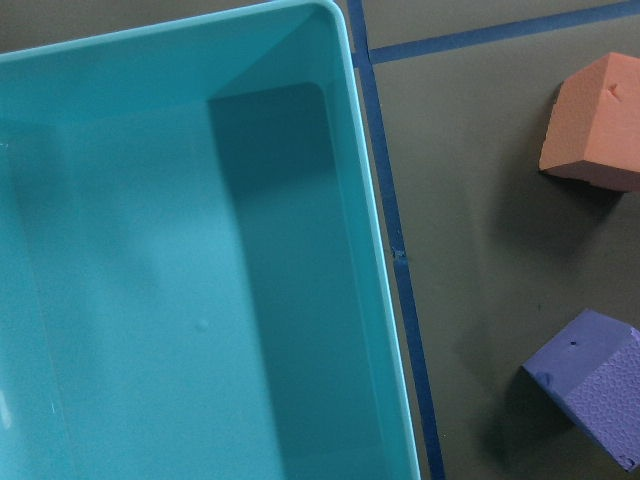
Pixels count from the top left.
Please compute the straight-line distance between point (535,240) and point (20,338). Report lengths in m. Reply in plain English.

Looks like 0.356 m.

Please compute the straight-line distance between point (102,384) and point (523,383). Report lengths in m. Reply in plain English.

Looks like 0.298 m.

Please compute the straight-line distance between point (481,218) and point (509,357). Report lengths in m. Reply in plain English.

Looks like 0.100 m.

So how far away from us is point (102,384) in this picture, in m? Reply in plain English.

Its depth is about 0.330 m.

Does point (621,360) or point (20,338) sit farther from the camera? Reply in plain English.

Looks like point (20,338).

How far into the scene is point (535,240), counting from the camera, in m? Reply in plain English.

Roughly 0.320 m from the viewpoint.

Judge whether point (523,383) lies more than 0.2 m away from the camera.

yes

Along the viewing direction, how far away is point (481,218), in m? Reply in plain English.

About 0.320 m.

